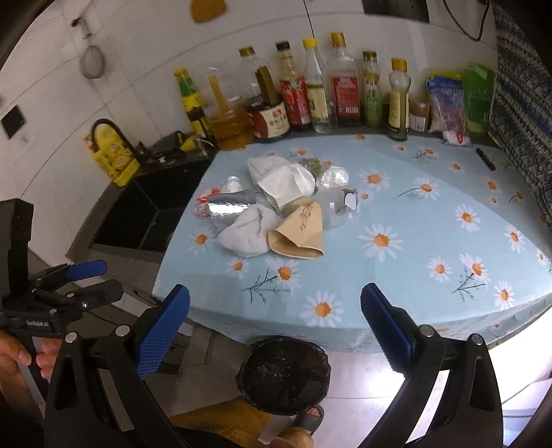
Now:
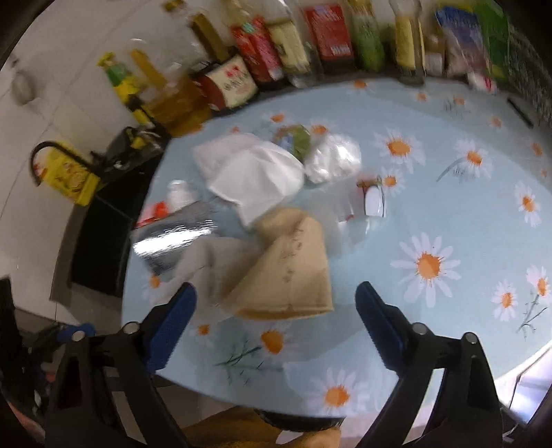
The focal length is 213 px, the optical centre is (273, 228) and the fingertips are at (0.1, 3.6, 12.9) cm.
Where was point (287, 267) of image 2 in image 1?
[302, 222]
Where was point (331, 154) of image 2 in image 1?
[331, 175]
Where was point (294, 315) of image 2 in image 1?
[303, 251]
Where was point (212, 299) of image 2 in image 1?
[258, 236]
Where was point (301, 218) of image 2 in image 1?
[312, 201]
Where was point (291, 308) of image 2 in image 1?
[302, 246]
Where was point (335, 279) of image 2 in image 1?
[325, 241]
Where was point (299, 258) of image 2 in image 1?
[308, 220]
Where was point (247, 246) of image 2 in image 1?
[278, 217]
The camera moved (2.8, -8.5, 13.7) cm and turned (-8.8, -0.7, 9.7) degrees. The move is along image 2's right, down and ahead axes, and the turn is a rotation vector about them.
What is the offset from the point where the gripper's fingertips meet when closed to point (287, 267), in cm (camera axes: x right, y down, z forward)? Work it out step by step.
In image 1: (302, 222)
Lens distortion: small
Without the rotation = (302, 222) rotated by (8.8, 0.7, -9.7) degrees = (301, 184)
Shift in y = 184 - 267 = -83 px
Pixels from centre = 184 - 228 = -44 px
Depth = (focal length × move down - pixels from centre × move ahead) / shift = (213 × (-8.5) - (-44) × 13.7) / (-83) = (-1810.5 - (-602.8)) / (-83) = -1207.7 / (-83) = 14.6 cm
Right of the camera = (x - centre x) × depth / focal length = (287 - 273) × 14.6 / 213 = 1.0 cm
Down from the camera = (y - centre y) × depth / focal length = (267 - 228) × 14.6 / 213 = 2.7 cm
From the fingertips = (right, down, depth) - fingertips = (1.0, 2.7, 14.6) - (0.1, 3.6, 12.9) = (0.9, -0.9, 1.7) cm
Between the fingers? no
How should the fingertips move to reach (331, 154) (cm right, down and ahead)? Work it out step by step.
In image 1: (331, 175)
Lens distortion: small
Without the rotation = (331, 175) rotated by (8.8, 0.7, -9.7) degrees = (324, 128)
Shift in y = 128 - 154 = -26 px
Pixels from centre = 128 - 228 = -100 px
Depth = (focal length × move down - pixels from centre × move ahead) / shift = (213 × (-8.5) - (-100) × 13.7) / (-26) = (-1810.5 - (-1370)) / (-26) = -440.5 / (-26) = 16.9 cm
Right of the camera ≈ 5.0 cm
Down from the camera ≈ -6.3 cm
From the fingertips = (right, down, depth) - fingertips = (5.0, -6.3, 16.9) - (0.1, 3.6, 12.9) = (4.9, -9.9, 4.0) cm
Between the fingers? no
